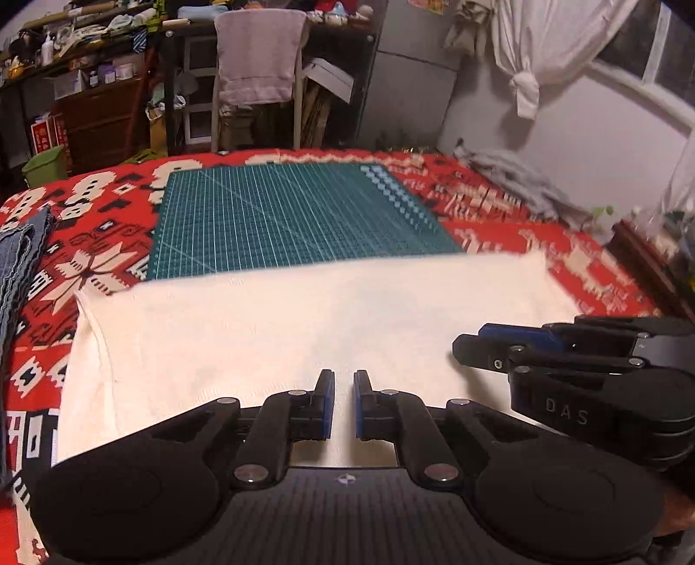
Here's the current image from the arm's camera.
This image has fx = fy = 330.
(1) depth check: the white garment at 304,326 beyond the green cutting mat at 282,217?
Solution: no
(2) Is the distance from the camera to point 161,213 smaller than the distance from the camera to point 419,171?
Solution: yes
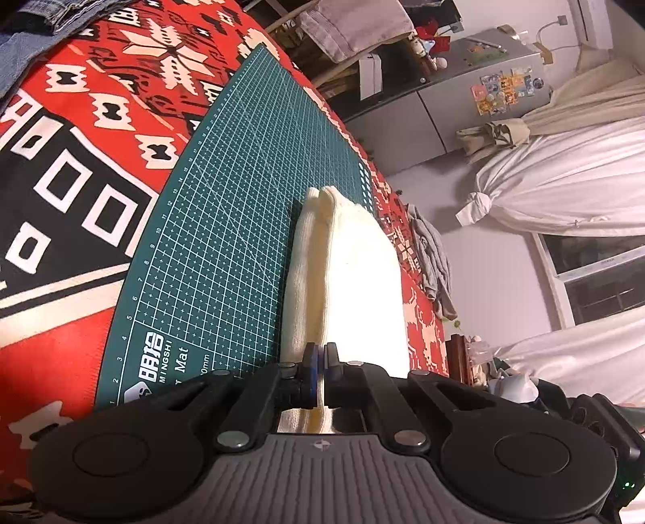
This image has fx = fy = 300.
(3) depth check: point 536,323 beyond the green cutting mat at 226,210?
Solution: yes
(4) Is the distance from the camera to the folded cream garment at 351,274 smaller than the distance from the camera to the grey garment at 433,258?
Solution: yes
